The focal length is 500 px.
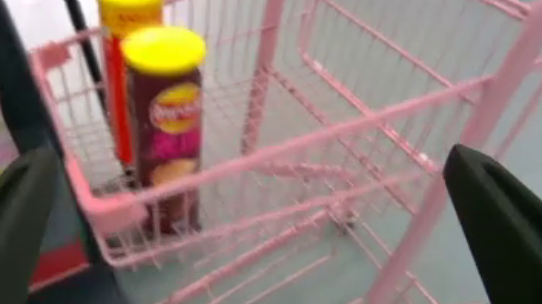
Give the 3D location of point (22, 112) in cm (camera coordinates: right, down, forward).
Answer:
(-41.1, -6.5, 80.4)

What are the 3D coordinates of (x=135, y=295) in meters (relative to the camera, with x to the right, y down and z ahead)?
(-0.315, 0.334, 1.144)

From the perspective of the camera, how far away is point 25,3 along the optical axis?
6.628 ft

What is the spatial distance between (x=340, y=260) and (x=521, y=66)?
2.569 ft

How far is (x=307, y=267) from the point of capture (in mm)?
1179

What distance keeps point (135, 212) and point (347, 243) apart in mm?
882

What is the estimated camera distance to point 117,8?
0.498 meters

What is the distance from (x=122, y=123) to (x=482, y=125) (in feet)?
1.237

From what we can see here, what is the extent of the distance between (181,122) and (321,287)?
0.799 metres

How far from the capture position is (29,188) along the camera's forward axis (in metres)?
0.100

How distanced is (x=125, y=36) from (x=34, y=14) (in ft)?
5.611

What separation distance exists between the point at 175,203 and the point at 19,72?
1.440 feet

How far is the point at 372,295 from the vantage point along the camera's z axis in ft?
2.223

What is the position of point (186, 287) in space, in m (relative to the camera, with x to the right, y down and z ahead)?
(-0.182, 0.291, 1.068)

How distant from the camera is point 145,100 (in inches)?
16.56

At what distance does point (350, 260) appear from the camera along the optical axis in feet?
3.929

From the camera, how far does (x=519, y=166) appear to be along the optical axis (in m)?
1.502

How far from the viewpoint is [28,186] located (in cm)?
10.0
